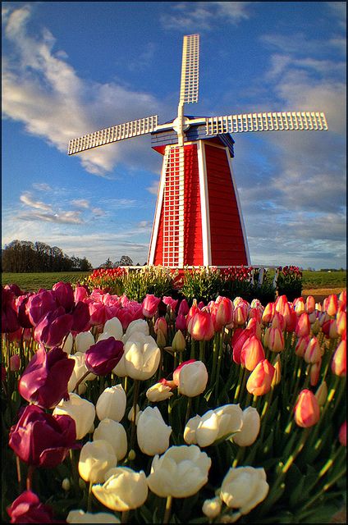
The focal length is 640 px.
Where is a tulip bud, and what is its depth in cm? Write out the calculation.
Pixel: (153, 432)
Opposite edges: (149, 407), (155, 454)
Size in the image = √((155 - 149)² + (454 - 407)²) = 47 px
True size ≈ 6.4 cm
Depth = focal length · true size / size in the image = 640 · 6.4 / 47 = 87.1 cm
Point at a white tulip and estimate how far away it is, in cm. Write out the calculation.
Pixel: (179, 472)
Opposite edges: (148, 486), (209, 458)
Size in the image = √((209 - 148)² + (486 - 458)²) = 67 px
True size ≈ 8.2 cm
Depth = focal length · true size / size in the image = 640 · 8.2 / 67 = 78.3 cm
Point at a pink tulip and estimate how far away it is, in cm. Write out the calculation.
Pixel: (42, 437)
Opposite edges: (9, 435), (75, 440)
Size in the image = √((75 - 9)² + (440 - 435)²) = 66 px
True size ≈ 7.7 cm
Depth = focal length · true size / size in the image = 640 · 7.7 / 66 = 74.7 cm
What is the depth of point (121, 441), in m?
0.86
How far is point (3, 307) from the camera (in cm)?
93.6
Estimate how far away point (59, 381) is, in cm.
81.3
